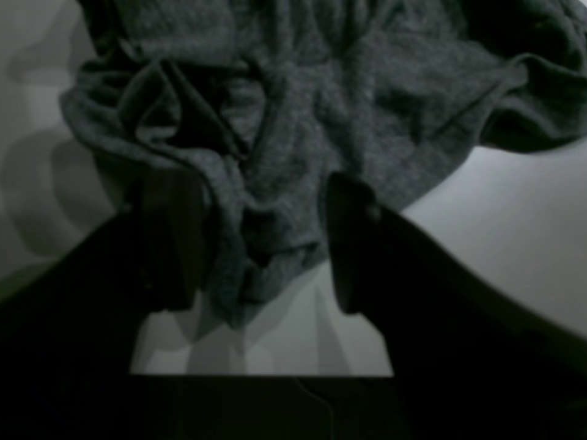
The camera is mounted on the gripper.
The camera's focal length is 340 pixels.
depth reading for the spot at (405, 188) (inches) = 6.9
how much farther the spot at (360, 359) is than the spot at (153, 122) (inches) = 1.9
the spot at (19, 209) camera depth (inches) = 5.2
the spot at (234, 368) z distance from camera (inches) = 5.9
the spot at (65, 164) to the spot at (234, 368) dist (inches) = 4.6
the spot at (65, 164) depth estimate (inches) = 5.5
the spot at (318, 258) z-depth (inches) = 6.4
